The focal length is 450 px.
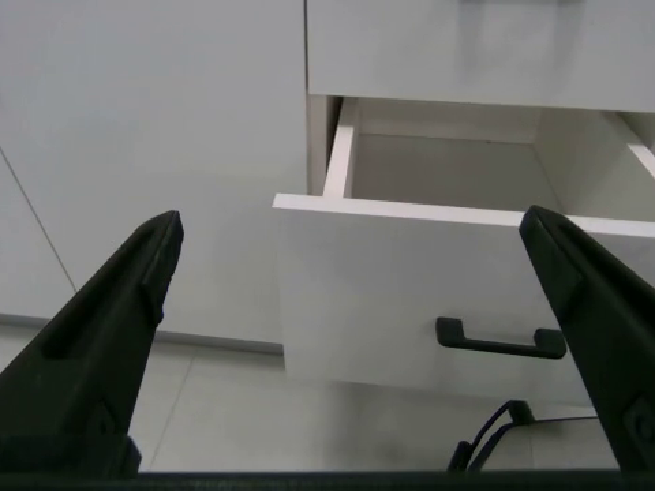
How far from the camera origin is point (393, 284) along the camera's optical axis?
334 mm

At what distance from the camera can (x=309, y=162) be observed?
0.497 meters

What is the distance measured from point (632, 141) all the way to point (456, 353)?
0.979ft

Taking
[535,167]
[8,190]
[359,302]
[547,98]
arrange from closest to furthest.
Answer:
[359,302] → [547,98] → [8,190] → [535,167]

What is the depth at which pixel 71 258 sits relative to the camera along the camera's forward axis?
63.4cm

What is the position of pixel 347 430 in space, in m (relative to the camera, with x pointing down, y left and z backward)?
(0.299, -0.031, -0.716)

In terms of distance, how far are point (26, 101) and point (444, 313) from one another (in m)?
0.492

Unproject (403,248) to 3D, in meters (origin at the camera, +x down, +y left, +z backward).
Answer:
(0.002, -0.052, -0.311)

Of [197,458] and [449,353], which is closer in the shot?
[449,353]

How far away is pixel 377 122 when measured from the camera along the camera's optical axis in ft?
2.340

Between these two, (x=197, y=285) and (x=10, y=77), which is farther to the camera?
(x=197, y=285)

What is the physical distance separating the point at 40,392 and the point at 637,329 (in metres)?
0.106

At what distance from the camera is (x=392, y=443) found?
27.75 inches

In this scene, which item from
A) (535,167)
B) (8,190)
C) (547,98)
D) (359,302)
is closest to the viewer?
(359,302)

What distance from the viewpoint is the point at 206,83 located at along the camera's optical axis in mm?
452

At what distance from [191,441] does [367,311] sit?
1.627ft

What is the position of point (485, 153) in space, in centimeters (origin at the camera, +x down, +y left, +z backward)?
(-14.1, -24.0, -68.5)

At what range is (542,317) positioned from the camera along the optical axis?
13.33 inches

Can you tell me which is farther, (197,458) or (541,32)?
(197,458)

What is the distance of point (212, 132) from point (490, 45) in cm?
29.0

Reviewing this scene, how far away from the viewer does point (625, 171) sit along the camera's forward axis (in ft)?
1.504

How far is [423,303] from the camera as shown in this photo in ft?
1.126

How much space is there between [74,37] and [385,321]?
15.97 inches
